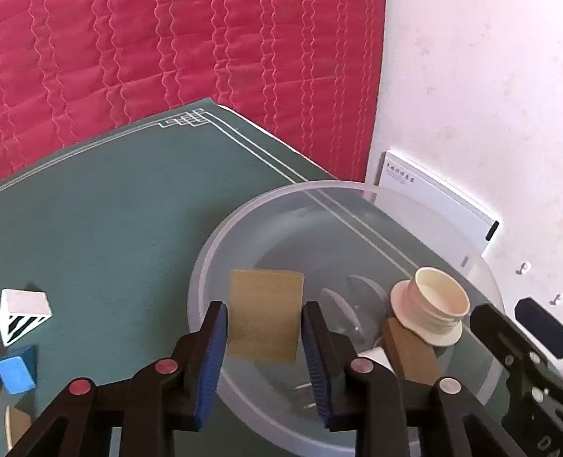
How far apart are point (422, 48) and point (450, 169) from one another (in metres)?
0.34

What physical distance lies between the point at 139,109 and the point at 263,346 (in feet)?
1.55

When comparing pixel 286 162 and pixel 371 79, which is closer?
pixel 286 162

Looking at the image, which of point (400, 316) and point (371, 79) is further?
point (371, 79)

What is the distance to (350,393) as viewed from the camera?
7.0 cm

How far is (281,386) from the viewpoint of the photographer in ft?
0.52

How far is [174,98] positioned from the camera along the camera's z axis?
465 mm

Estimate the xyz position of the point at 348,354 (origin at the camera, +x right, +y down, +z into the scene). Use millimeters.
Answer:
(21, 39, 84)

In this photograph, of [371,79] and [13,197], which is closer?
[13,197]

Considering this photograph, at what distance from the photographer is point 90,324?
0.18 m

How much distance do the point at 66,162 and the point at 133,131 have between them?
0.12 metres

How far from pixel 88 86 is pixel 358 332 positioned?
0.49 m

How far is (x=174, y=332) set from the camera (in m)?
0.19

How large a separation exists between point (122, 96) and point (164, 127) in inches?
3.88

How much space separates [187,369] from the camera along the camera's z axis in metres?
0.07

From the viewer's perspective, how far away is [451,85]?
0.60 metres

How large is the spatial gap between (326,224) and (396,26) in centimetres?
70.7

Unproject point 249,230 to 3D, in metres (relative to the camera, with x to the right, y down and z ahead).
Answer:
(-0.025, 0.002, 0.228)

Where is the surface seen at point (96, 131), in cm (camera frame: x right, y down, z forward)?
(-30.6, -16.4, 40.8)

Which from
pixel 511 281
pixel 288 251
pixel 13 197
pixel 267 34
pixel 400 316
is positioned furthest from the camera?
pixel 511 281

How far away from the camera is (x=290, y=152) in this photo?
0.37 m

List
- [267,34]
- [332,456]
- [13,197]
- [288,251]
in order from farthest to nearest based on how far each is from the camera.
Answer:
[267,34] > [13,197] > [288,251] > [332,456]

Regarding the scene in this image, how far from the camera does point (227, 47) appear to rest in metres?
0.47
